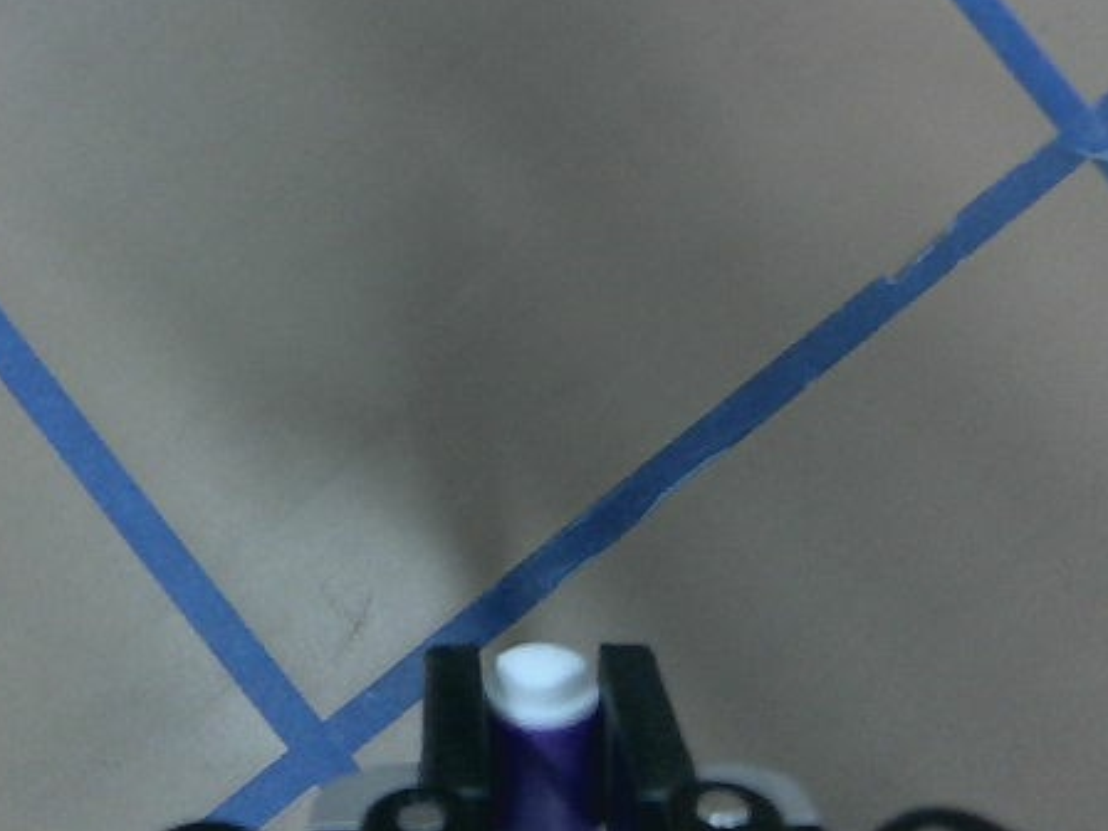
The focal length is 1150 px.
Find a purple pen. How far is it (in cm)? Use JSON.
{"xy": [537, 683], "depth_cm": 14.3}
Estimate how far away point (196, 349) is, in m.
0.273
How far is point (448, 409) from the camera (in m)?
0.274
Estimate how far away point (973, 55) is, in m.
0.284
